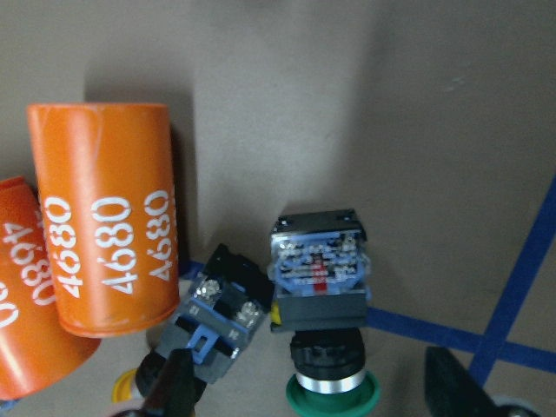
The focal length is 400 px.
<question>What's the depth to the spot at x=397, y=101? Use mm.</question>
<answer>153</answer>
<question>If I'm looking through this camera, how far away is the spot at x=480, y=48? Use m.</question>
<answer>0.145</answer>
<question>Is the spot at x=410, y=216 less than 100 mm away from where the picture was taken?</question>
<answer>nope</answer>
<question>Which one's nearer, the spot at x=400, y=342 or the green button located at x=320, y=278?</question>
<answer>green button located at x=320, y=278</answer>
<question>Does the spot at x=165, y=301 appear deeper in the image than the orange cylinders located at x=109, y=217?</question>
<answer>yep</answer>
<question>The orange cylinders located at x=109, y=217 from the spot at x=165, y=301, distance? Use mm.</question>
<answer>40</answer>
